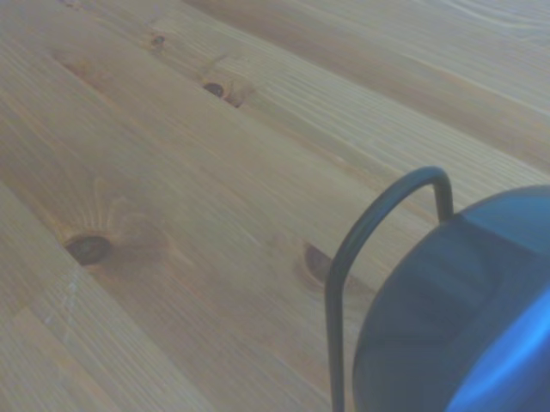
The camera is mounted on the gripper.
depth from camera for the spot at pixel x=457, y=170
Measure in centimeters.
Approx. 28.8 centimeters.
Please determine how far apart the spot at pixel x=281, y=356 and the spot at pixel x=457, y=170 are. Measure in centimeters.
Approx. 13.7 centimeters.
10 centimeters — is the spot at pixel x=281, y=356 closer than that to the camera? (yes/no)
No.
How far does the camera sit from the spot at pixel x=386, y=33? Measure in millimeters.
Approx. 357 millimeters.
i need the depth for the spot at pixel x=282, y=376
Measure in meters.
Approx. 0.248 meters.
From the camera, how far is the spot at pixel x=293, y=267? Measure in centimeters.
Approx. 27.7 centimeters.
